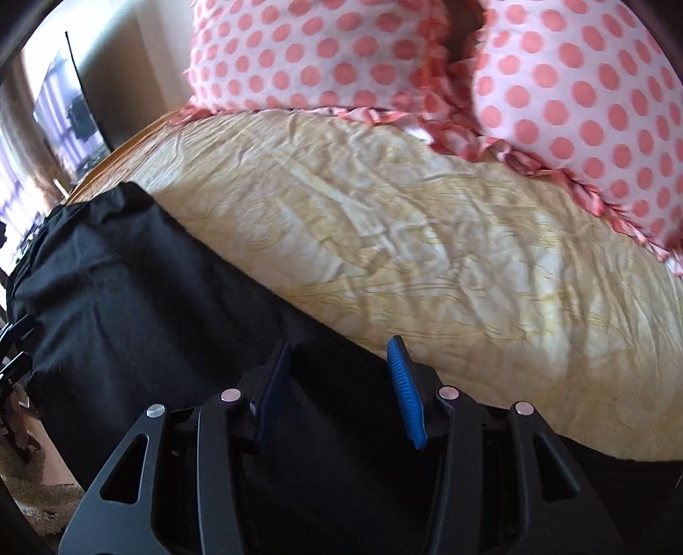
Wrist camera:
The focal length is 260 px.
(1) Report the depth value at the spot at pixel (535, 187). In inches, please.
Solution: Its depth is about 7.9 in.
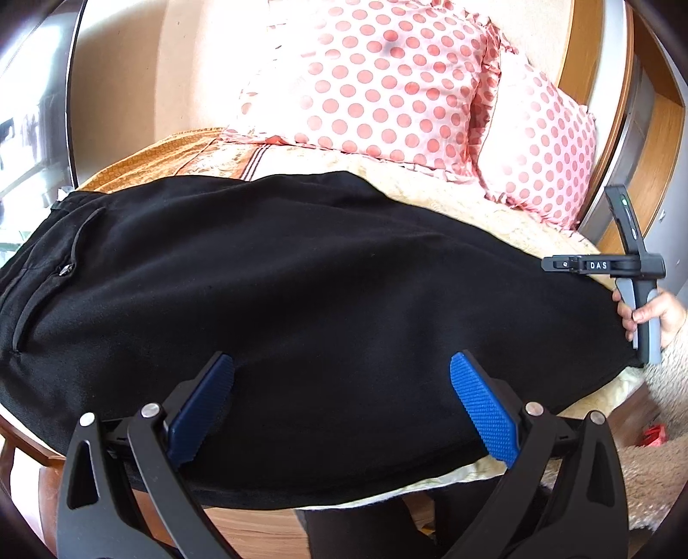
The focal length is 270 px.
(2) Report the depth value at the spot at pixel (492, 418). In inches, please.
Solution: Its depth is about 2.7 in.
